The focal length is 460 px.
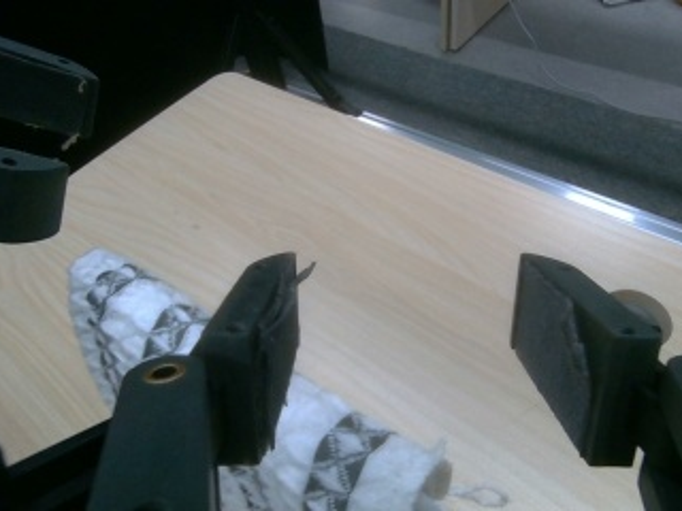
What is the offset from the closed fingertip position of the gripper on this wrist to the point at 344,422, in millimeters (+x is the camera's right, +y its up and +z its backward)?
(-13, -37, -8)

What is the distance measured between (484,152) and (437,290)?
41.97 inches

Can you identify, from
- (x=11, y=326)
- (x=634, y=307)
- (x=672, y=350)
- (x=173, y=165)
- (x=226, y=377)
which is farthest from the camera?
(x=173, y=165)

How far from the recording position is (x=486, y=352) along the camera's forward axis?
32.6 cm

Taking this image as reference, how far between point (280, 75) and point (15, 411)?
4.608ft

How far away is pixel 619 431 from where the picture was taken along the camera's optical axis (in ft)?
0.23

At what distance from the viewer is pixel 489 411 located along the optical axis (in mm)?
301

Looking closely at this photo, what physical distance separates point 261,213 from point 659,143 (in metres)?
1.27

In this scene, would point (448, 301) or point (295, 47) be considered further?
point (295, 47)

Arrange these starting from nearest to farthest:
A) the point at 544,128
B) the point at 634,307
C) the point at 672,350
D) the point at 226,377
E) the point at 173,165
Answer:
the point at 226,377
the point at 672,350
the point at 634,307
the point at 173,165
the point at 544,128

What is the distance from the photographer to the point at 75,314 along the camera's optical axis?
17.0 centimetres

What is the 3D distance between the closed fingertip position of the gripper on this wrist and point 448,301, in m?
0.26

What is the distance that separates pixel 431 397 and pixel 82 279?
23.0 centimetres

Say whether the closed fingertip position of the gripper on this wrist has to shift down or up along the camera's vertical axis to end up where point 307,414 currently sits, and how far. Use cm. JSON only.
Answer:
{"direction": "down", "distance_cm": 3.5}

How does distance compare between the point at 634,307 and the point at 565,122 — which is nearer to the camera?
the point at 634,307

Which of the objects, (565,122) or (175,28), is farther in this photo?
(565,122)

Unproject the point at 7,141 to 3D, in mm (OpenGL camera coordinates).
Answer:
(-600, 206, -860)

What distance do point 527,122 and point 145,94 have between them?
107.9 cm

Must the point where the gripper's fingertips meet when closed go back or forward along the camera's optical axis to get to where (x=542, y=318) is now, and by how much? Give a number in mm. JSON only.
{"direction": "back", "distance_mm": 25}

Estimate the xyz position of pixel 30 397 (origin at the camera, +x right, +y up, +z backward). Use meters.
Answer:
(-0.238, -0.109, -0.365)

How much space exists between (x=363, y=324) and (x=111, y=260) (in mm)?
219

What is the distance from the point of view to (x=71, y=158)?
1.11 meters

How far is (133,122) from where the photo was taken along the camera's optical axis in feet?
4.06

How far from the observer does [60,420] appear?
1.148ft

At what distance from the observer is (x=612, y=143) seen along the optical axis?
49.68 inches

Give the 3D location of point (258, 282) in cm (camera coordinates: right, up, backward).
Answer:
(-1.5, -0.5, -8.8)

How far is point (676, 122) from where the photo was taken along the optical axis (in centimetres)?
126.9
